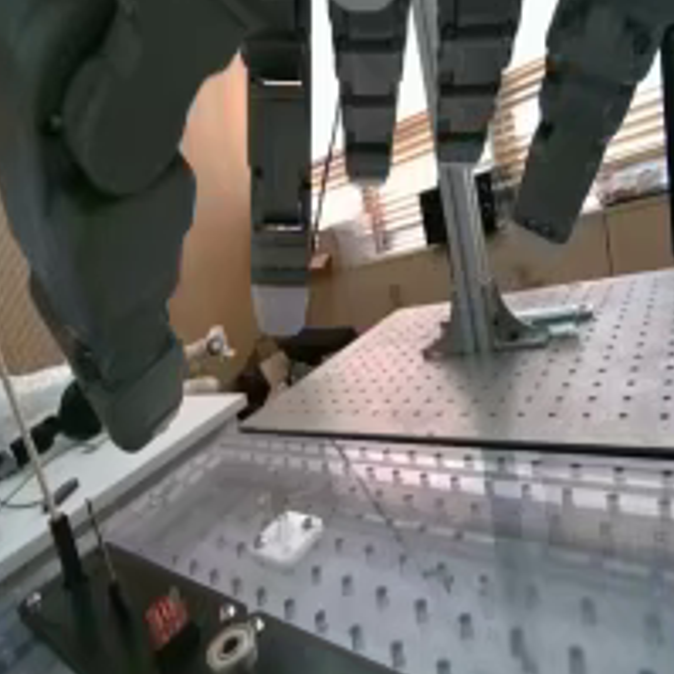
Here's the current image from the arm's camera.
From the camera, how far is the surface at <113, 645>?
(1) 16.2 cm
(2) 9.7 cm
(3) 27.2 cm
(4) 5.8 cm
(3) 27.2 cm
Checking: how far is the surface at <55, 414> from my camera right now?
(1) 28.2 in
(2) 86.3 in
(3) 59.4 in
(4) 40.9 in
(4) 40.9 in
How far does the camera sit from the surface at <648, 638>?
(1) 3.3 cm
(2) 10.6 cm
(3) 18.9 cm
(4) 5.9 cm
(3) 18.9 cm
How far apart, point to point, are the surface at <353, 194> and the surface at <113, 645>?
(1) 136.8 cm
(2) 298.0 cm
(2) 298.0 cm
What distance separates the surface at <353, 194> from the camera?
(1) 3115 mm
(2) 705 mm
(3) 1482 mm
(1) 3115 mm
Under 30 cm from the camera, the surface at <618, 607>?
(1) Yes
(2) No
(1) Yes
